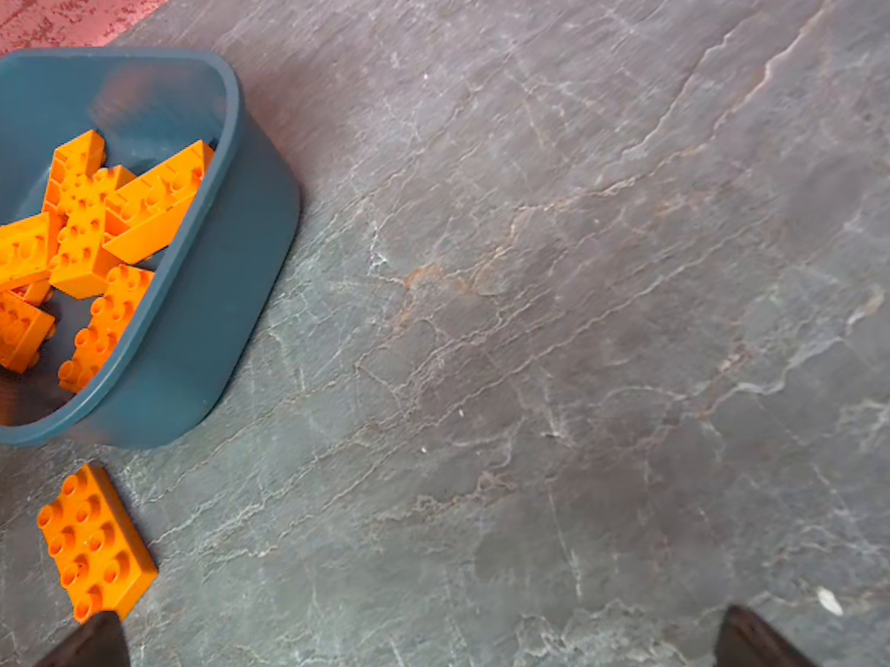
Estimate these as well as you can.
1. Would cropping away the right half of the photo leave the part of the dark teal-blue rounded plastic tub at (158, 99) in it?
yes
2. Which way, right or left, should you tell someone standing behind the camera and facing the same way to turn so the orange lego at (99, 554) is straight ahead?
left
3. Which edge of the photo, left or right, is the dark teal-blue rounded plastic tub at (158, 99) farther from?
right
